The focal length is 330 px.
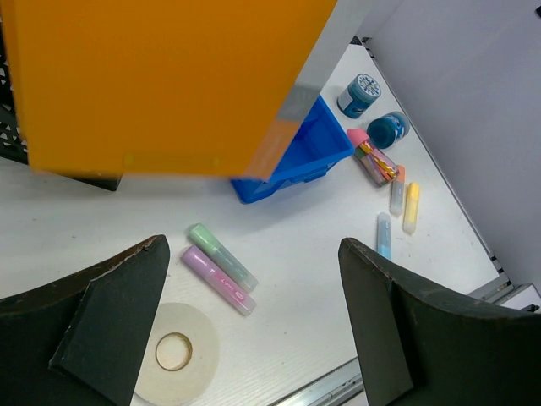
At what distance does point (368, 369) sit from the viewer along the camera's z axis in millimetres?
106

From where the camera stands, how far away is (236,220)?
500 mm

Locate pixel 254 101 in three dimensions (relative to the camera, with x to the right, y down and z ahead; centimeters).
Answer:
(-0.9, -9.4, 29.6)

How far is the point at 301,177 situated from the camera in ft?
1.616

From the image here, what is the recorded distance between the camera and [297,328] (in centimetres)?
46.5

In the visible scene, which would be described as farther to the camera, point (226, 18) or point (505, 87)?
point (505, 87)

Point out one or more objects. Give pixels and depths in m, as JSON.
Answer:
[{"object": "white tape roll", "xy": [173, 355], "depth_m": 0.384}, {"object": "purple highlighter", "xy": [217, 281], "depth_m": 0.432}, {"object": "green highlighter", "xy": [221, 255], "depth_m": 0.448}]

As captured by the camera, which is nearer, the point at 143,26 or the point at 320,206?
the point at 143,26

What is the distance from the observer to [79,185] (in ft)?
1.394

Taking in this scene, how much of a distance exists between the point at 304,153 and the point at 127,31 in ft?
1.385

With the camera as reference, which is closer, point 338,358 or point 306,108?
point 306,108

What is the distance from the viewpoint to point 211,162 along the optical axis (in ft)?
1.112

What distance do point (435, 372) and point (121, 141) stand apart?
289 mm

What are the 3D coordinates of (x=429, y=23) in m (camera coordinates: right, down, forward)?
(0.407, -0.449, 0.806)

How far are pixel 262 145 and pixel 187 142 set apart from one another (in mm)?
78

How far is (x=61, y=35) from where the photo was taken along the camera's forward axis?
0.216 meters

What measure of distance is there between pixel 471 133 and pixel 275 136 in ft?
2.110

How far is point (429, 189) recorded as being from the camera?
73.3 cm
